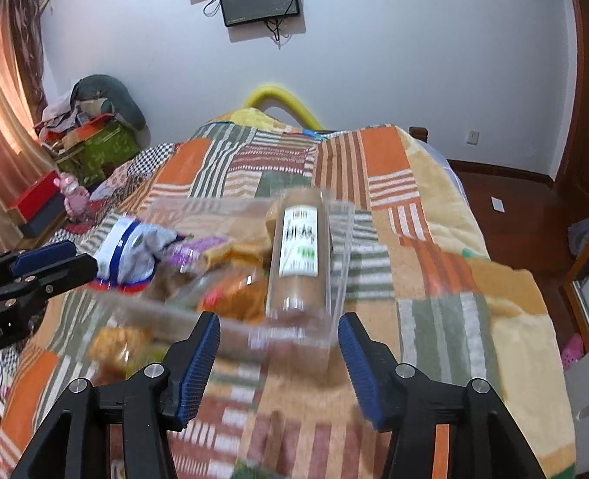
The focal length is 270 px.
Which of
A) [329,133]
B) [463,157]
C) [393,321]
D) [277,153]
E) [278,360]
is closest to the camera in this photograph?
[278,360]

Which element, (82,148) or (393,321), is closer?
(393,321)

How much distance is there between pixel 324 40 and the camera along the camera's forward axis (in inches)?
43.92

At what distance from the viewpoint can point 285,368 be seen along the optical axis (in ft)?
0.699

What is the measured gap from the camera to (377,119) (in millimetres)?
1400

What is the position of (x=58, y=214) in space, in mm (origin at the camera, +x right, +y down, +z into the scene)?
(-999, -126, 815)

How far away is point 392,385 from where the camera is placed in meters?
0.071

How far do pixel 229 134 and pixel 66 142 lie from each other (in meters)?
1.213

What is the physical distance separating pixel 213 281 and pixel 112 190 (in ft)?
3.507

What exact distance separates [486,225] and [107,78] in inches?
91.66

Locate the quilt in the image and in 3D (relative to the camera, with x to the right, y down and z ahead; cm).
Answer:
[437,261], at (16.1, 2.3, 27.3)

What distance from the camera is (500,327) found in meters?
0.199

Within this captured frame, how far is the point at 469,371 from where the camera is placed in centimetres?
18.1

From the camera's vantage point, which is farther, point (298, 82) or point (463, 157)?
point (463, 157)

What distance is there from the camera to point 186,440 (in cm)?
15.7

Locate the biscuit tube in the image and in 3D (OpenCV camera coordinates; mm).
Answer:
(300, 252), at (4, 8, 178)

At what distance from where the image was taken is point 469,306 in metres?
0.220

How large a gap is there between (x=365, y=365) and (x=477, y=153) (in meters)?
1.885

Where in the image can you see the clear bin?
[297, 335]

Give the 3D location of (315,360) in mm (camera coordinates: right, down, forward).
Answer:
(17, 91, 190)
